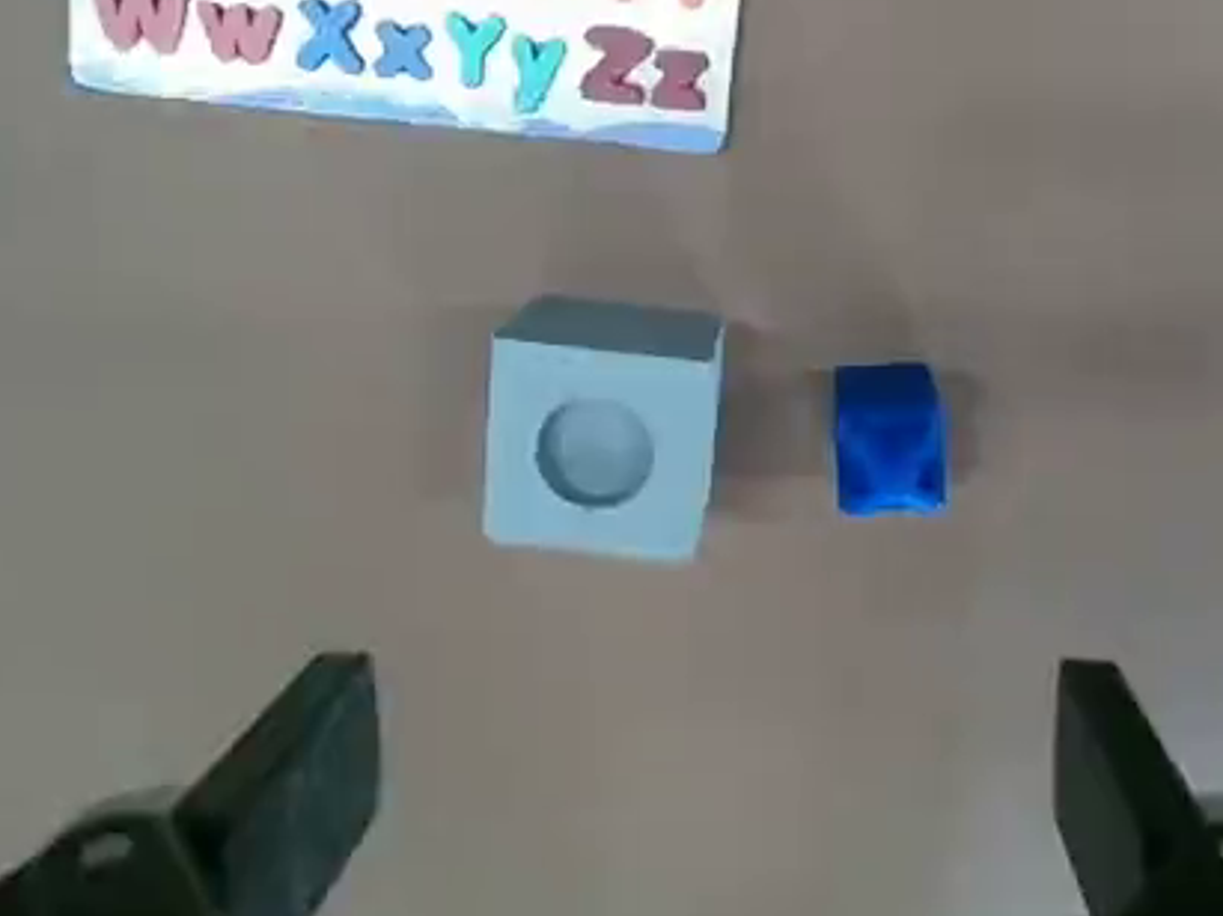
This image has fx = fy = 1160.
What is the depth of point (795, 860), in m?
0.609
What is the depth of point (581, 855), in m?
0.611
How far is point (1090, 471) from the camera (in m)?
0.557
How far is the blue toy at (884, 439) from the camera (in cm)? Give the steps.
Actual span ≈ 4.6 cm
Edges: (834, 443), (944, 436)
Span in pixels = √((944 − 834)² + (443 − 436)²) = 110 px
Depth = focal length × actual span ÷ span in pixels = 1160 × 4.6 ÷ 110 = 48.5 cm
